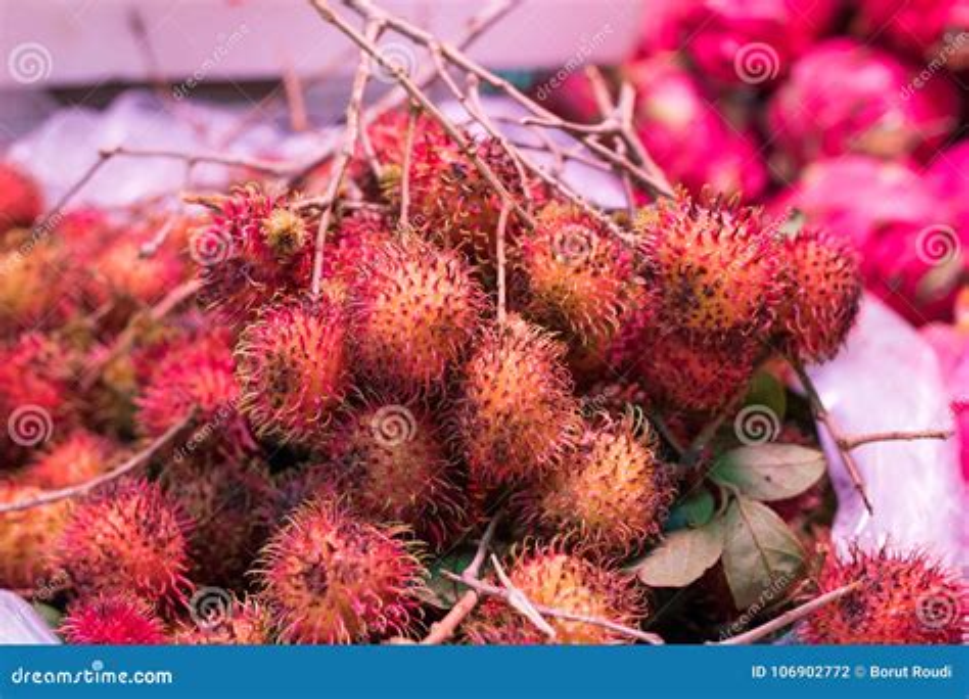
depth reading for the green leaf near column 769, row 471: 622 millimetres
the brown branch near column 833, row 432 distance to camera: 616 millimetres
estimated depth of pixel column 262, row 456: 645 millimetres
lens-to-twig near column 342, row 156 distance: 612 millimetres
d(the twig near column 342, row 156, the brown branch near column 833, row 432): 183 millimetres
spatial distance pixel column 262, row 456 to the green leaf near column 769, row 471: 171 millimetres
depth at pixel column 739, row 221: 594 millimetres
